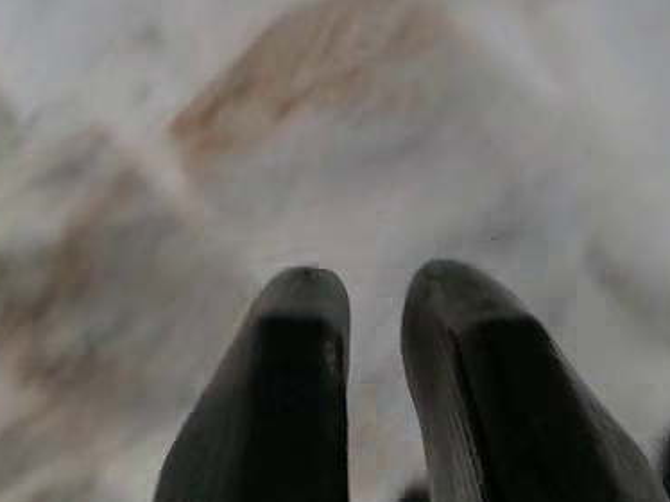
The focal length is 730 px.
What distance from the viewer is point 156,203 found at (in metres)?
0.699

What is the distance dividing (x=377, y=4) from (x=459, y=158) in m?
0.189

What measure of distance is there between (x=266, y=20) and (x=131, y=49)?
0.472 feet

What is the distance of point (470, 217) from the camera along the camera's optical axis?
2.254 ft

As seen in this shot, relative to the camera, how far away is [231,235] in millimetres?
686

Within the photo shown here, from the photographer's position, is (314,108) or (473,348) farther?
(314,108)

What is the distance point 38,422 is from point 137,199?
8.82 inches

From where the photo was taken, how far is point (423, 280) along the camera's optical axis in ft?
0.313

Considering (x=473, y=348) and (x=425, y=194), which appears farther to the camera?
(x=425, y=194)

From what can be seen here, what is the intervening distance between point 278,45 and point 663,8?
41.9cm

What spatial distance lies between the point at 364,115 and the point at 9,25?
1.362ft

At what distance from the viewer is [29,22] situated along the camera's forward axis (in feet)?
2.599

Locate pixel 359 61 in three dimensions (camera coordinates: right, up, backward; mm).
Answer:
(24, 189, -729)

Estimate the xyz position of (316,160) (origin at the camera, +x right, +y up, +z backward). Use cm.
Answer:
(-1.8, 8.6, -70.0)

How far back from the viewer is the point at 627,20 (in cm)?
77.9

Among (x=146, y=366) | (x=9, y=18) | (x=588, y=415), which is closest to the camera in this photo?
(x=588, y=415)

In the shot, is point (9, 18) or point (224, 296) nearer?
point (224, 296)

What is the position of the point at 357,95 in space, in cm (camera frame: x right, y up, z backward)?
(2.2, 15.2, -71.8)

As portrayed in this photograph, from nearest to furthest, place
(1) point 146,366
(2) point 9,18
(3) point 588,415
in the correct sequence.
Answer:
(3) point 588,415, (1) point 146,366, (2) point 9,18

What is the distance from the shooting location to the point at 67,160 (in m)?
0.733

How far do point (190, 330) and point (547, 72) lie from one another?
440 millimetres

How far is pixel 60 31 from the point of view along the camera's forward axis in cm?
78.2

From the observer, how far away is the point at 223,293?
0.675m
